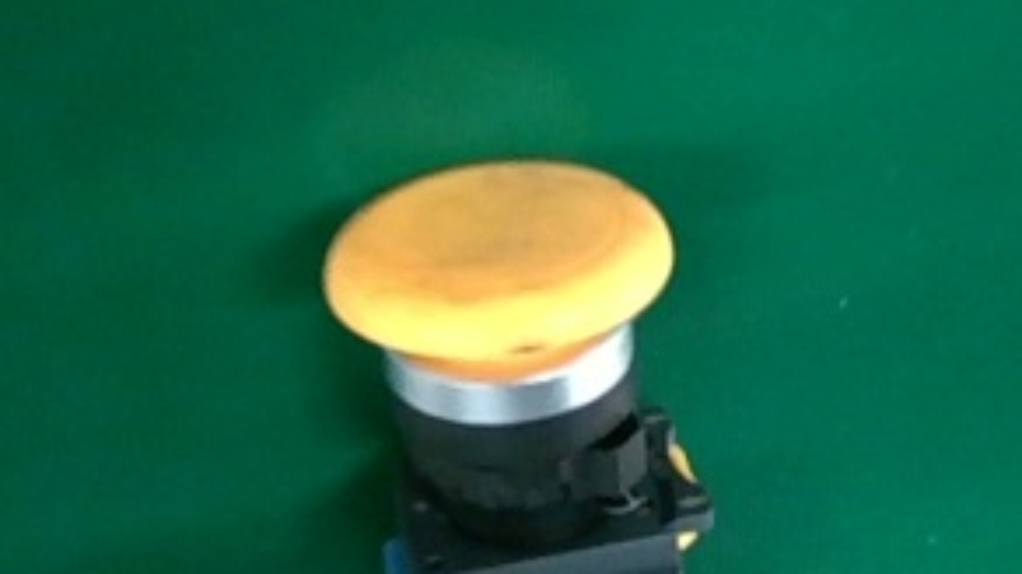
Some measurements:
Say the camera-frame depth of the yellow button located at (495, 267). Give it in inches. The yellow button located at (495, 267) sits about 6.1 inches away.
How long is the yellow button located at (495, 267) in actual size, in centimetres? I make the yellow button located at (495, 267) about 4.0 centimetres.
